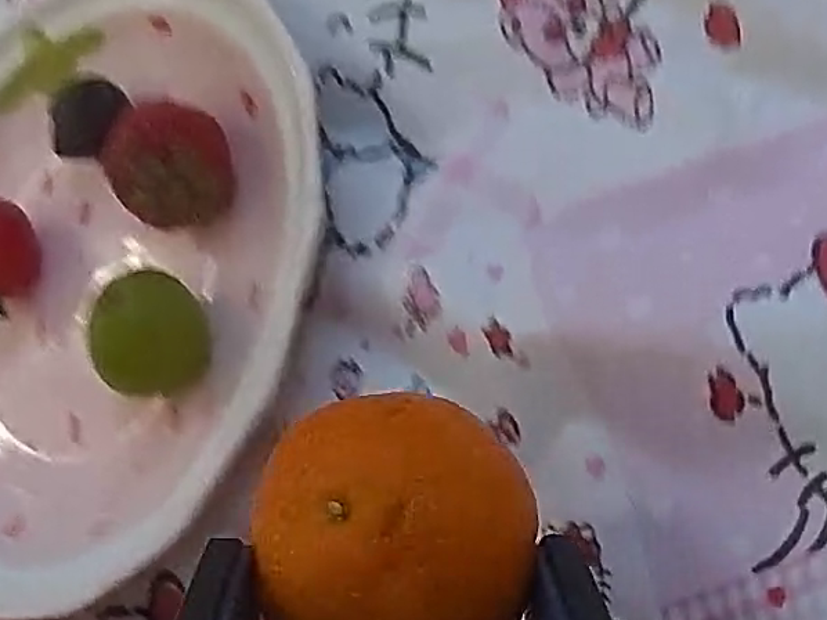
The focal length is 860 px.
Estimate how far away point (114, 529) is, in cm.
20.9
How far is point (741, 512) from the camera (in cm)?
13.6
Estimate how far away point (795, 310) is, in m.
0.14
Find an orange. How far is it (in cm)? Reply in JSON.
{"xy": [392, 526], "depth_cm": 10.8}
